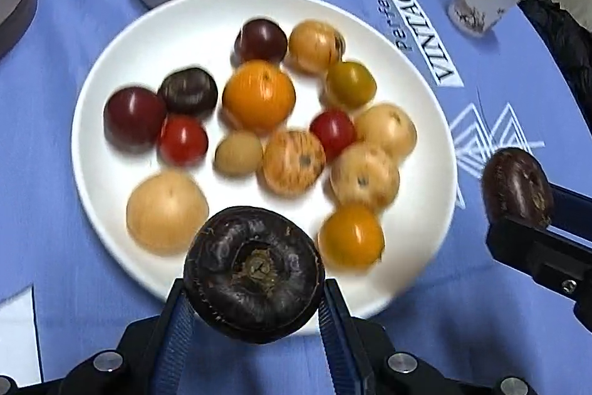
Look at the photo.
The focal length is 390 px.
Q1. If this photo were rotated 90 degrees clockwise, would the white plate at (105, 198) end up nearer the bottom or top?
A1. top

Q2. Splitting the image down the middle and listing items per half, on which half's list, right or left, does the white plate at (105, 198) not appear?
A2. right

